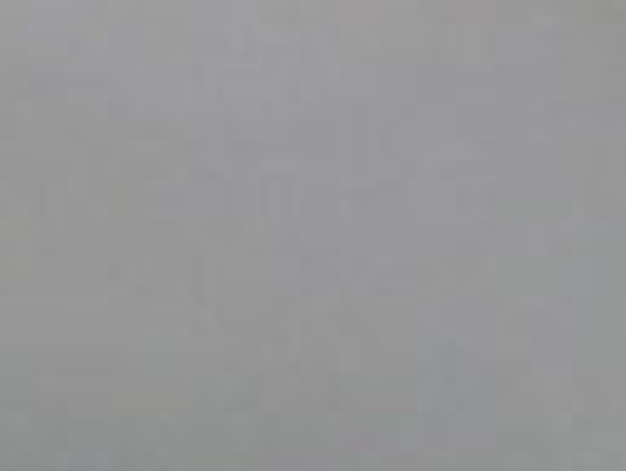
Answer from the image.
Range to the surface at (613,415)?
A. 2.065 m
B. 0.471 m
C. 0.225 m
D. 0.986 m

C.

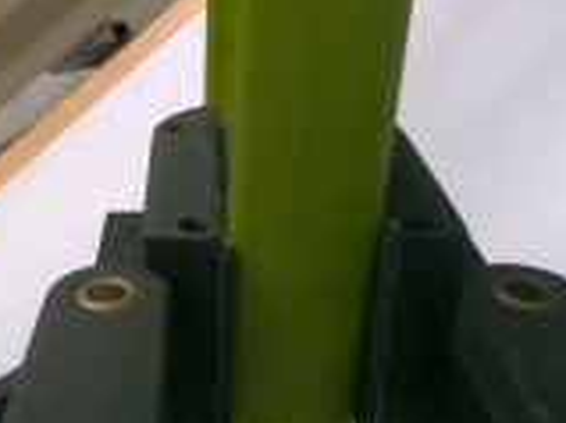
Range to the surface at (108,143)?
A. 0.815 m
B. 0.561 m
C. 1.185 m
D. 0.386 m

D.

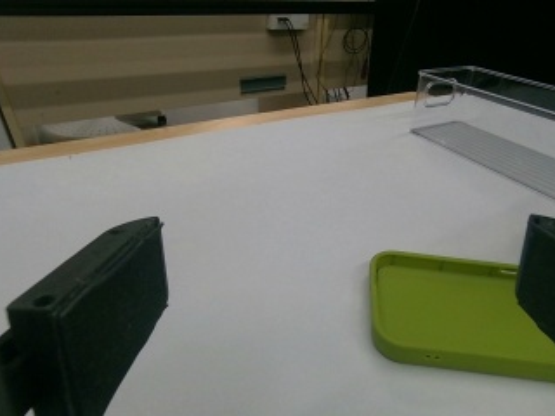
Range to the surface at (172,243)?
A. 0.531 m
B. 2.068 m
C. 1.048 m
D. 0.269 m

D.

